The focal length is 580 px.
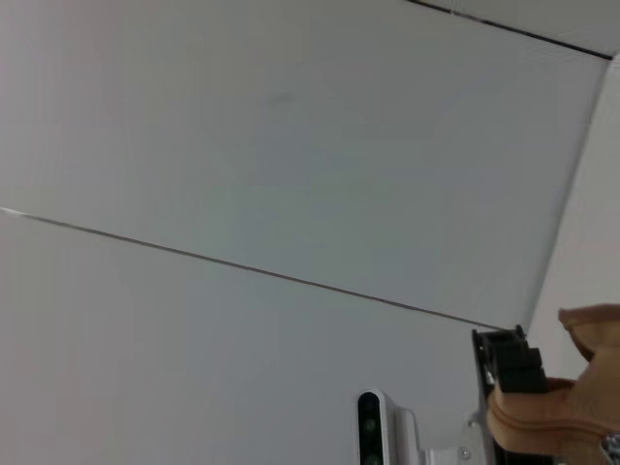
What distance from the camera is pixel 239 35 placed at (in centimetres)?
78.1

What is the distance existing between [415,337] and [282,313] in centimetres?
19.3

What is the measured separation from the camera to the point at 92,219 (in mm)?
802

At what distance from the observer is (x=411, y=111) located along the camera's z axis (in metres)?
0.80

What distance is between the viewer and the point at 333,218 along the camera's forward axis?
0.82m

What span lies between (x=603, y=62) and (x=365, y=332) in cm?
49.0

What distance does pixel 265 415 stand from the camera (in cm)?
83.9

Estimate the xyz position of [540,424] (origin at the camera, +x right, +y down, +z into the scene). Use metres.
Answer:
(0.103, 0.088, 0.274)

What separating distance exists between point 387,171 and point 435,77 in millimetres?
142

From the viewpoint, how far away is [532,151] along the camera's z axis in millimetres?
814

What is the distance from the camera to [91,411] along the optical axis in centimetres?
82.5

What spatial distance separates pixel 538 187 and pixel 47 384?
73.1cm

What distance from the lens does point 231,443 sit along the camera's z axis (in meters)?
0.84

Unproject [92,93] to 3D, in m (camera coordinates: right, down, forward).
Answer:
(-0.296, -0.186, 0.783)

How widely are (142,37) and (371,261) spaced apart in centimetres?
42.8

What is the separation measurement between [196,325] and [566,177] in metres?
0.55

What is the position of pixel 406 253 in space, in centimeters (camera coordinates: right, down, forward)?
(12.7, 2.7, 82.7)

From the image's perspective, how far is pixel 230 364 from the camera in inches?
32.65
